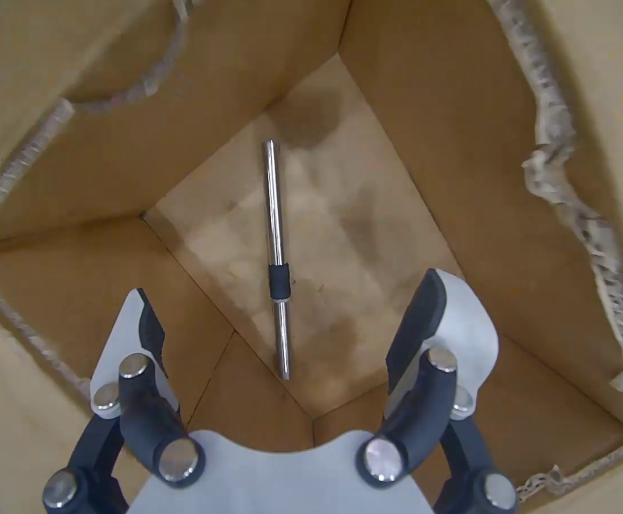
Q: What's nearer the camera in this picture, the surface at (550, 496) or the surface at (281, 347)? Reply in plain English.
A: In the depth comparison of the surface at (550, 496) and the surface at (281, 347), the closer one is the surface at (550, 496).
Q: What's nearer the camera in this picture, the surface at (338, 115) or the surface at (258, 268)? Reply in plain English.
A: In the depth comparison of the surface at (338, 115) and the surface at (258, 268), the closer one is the surface at (338, 115).
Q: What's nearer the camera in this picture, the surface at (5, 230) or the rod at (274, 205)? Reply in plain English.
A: In the depth comparison of the surface at (5, 230) and the rod at (274, 205), the closer one is the surface at (5, 230).
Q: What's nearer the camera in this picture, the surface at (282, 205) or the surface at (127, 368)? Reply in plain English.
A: In the depth comparison of the surface at (282, 205) and the surface at (127, 368), the closer one is the surface at (127, 368).
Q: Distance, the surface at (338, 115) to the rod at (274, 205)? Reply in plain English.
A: The segment joining the surface at (338, 115) and the rod at (274, 205) has a length of 9.3 cm.
